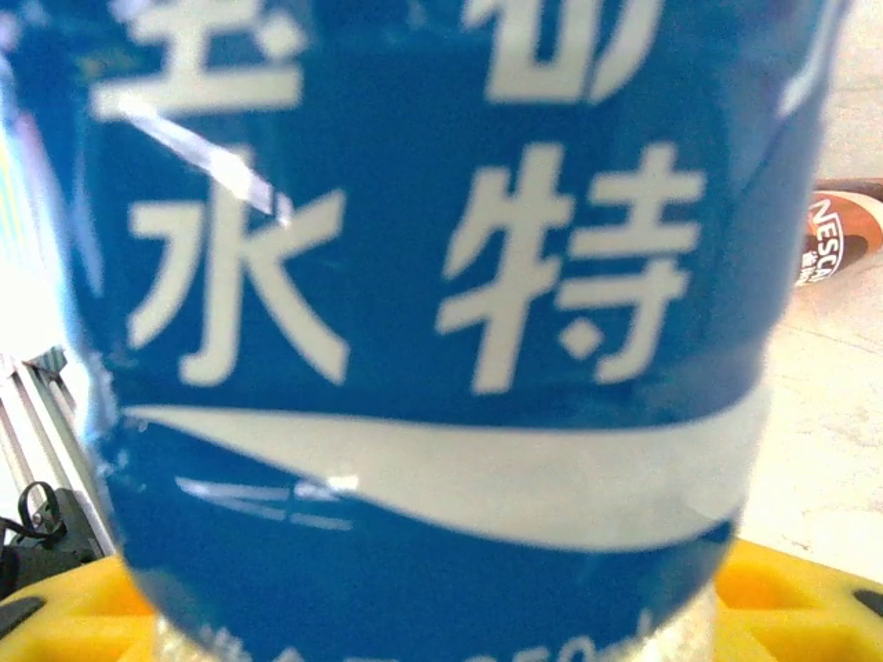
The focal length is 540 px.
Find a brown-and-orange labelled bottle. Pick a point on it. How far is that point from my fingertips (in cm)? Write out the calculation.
Where the fingertips would meet: at (443, 537), depth: about 9.3 cm
Brown-and-orange labelled bottle: at (845, 214), depth: about 27.2 cm
Forward = object depth - fingertip depth = 27.2 - 9.3 = 17.9 cm
Right of the fingertips: about 20.7 cm
Down from the fingertips: about -9.5 cm
Straight-line distance = sqrt(forward^2 + right^2 + down^2) = sqrt(17.9^2 + 20.7^2 + (-9.5)^2) = 29.0 cm
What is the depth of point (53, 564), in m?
0.400
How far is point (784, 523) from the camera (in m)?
0.268
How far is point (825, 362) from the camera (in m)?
0.292
